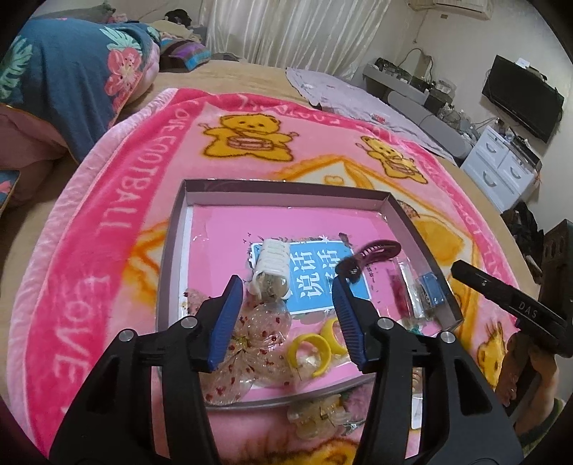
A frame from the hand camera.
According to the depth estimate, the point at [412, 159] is 0.585 m from the camera.
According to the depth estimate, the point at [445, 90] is 1.460 m from the camera.
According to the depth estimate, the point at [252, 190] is 0.266 m from the camera.
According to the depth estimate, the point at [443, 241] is 0.340 m from the camera.
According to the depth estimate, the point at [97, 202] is 0.218 m from the camera.
